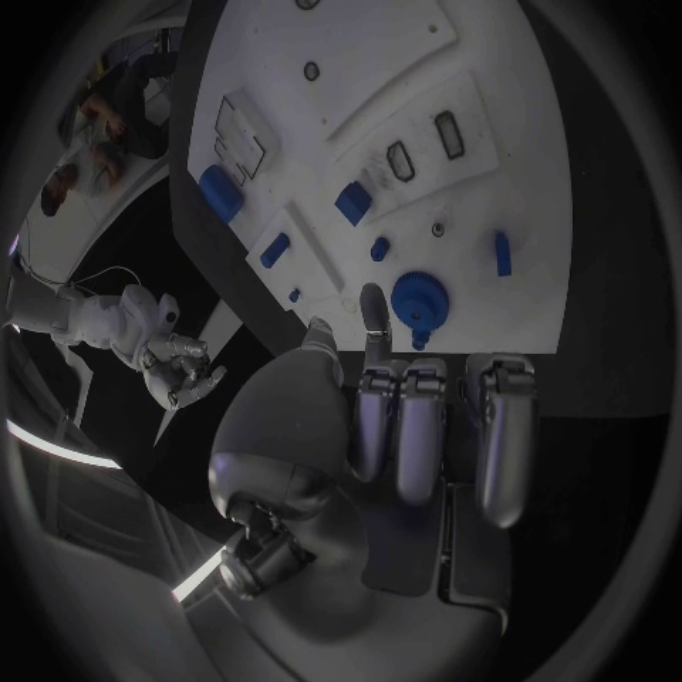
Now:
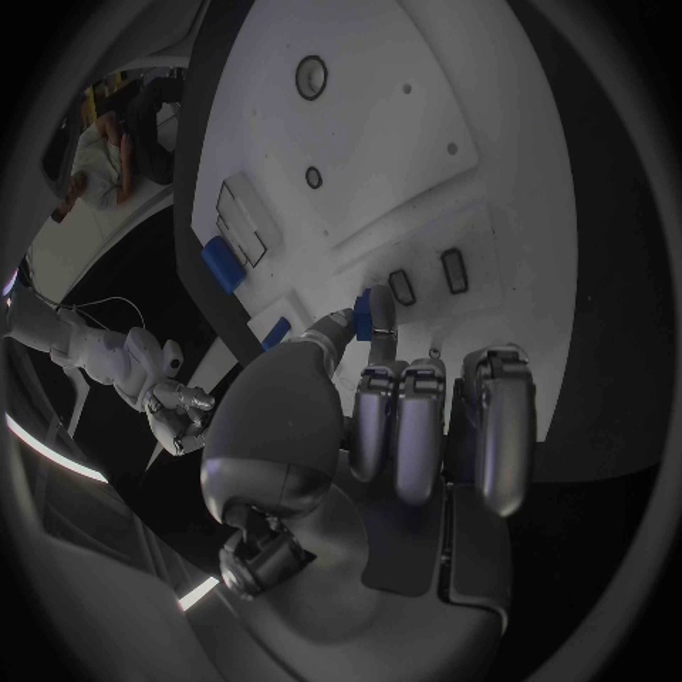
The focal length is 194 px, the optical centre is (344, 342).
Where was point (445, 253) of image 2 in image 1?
[438, 117]
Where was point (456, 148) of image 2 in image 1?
[436, 27]
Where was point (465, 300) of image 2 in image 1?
[463, 165]
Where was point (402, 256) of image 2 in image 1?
[399, 127]
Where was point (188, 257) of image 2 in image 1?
[184, 209]
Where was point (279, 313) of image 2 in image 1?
[277, 229]
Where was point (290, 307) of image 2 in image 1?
[289, 218]
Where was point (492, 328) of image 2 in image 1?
[494, 202]
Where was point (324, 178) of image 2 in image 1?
[321, 68]
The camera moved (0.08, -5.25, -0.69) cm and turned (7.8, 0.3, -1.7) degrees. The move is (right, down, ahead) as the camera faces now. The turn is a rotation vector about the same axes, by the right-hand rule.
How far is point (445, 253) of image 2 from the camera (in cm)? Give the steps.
Match in image 1: (438, 117)
Lens distortion: too large to triangulate
Depth by eye ≈ 9.6 cm
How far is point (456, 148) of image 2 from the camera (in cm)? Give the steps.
Match in image 1: (436, 27)
Lens distortion: too large to triangulate
Depth by eye ≈ 6.3 cm
